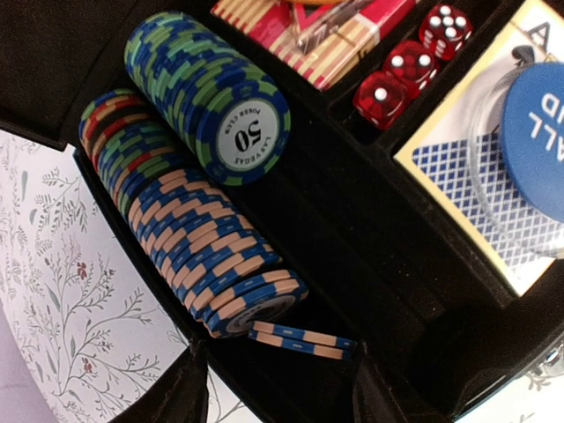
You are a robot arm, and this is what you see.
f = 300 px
claw tip to the red die at <445, 30> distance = 12.8 centimetres
Cam-frame fingertip up/down to face the blue disc at <533, 110> = Up
the blue disc at <533, 110> horizontal offset from tool tip = 7.0 centimetres to the right
